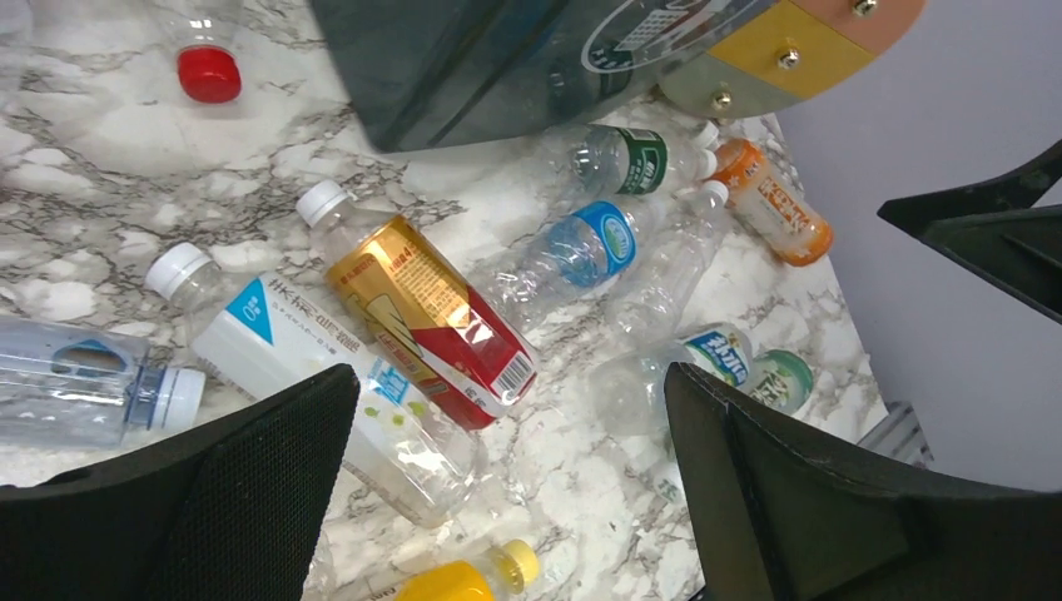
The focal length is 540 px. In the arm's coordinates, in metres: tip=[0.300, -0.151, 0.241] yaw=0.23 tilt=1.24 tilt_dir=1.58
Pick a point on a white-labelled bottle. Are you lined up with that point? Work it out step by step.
White-labelled bottle: at (267, 341)
Going straight down, the gripper lands at: (317, 432)
Offset right in the image ≈ -0.042 m
Offset up in the image ≈ 0.041 m
Image right, in the arm's axes = (cos(yaw), sin(yaw)) = (cos(0.23), sin(0.23)) = (0.974, 0.228)
Image up, in the arm's axes = (-sin(yaw), cos(yaw)) = (-0.228, 0.974)
Move = offset right · image right + offset up · image up = -0.042 · (0.974, 0.228) + 0.041 · (-0.228, 0.974) = (-0.050, 0.030) m
Target = tip + move = (0.300, -0.151) + (-0.050, 0.030) = (0.250, -0.121) m
Distance to move = √((-0.050)² + 0.030²) = 0.058 m
Lined up (within 0.02 m)? 0.058 ≥ 0.02, so no
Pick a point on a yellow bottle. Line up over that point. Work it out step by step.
Yellow bottle: at (492, 576)
Going straight down, the gripper lands at: (317, 432)
Offset right in the image ≈ 0.119 m
Offset up in the image ≈ -0.091 m
Image right, in the arm's axes = (cos(yaw), sin(yaw)) = (cos(0.23), sin(0.23)) = (0.974, 0.228)
Image up, in the arm's axes = (-sin(yaw), cos(yaw)) = (-0.228, 0.974)
Move = offset right · image right + offset up · image up = 0.119 · (0.974, 0.228) + (-0.091) · (-0.228, 0.974) = (0.137, -0.062) m
Target = tip + move = (0.300, -0.151) + (0.137, -0.062) = (0.437, -0.213) m
Distance to move = √(0.137² + (-0.062)²) = 0.150 m
Lined up already (within 0.02 m)? 0.150 ≥ 0.02, so no
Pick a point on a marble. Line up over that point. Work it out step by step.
Marble: at (138, 169)
Going straight down, the gripper lands at: (317, 432)
Offset right in the image ≈ -0.118 m
Offset up in the image ≈ 0.147 m
Image right, in the arm's axes = (cos(yaw), sin(yaw)) = (cos(0.23), sin(0.23)) = (0.974, 0.228)
Image up, in the arm's axes = (-sin(yaw), cos(yaw)) = (-0.228, 0.974)
Move = offset right · image right + offset up · image up = -0.118 · (0.974, 0.228) + 0.147 · (-0.228, 0.974) = (-0.148, 0.116) m
Target = tip + move = (0.300, -0.151) + (-0.148, 0.116) = (0.152, -0.035) m
Distance to move = √((-0.148)² + 0.116²) = 0.188 m
Lined up already (within 0.02 m)? 0.188 ≥ 0.02, so no
